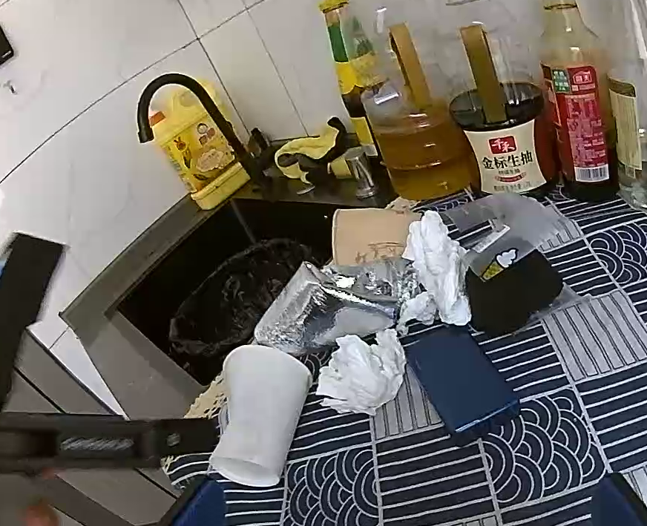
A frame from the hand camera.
- Can you tell how far point [103, 198] is from the camera?
a) 542 mm
b) 254 mm
c) 791 mm
d) 371 mm
- c)
- Work out how far point [64, 283] is from point [141, 373].
a) 544 mm
b) 816 mm
c) 363 mm
- c)
- Roughly how far is point [52, 228] from point [88, 377] in the actual scene?
a) 300 mm
b) 179 mm
- a)
- Pick the nearer of point [141, 373] and point [314, 105].
a) point [314, 105]
b) point [141, 373]
- b)
- distance from camera to point [280, 276]?
a) 1275 mm
b) 797 mm
- b)
